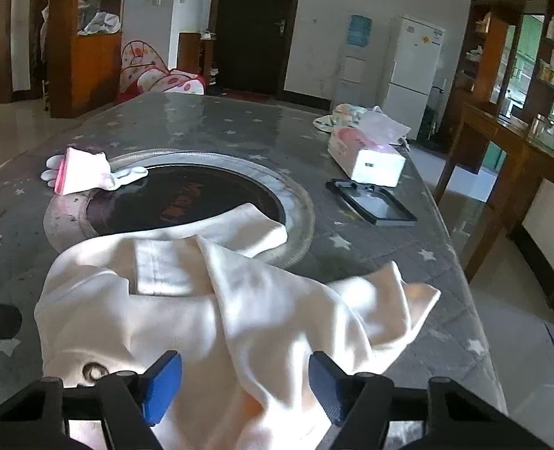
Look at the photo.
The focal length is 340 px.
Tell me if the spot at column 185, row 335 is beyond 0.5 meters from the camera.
Nope.
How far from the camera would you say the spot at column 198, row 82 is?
2.692 meters.
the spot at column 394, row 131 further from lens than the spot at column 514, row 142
Nope.
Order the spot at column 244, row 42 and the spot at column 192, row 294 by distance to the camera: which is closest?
The spot at column 192, row 294.
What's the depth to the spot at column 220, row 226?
0.354 meters.
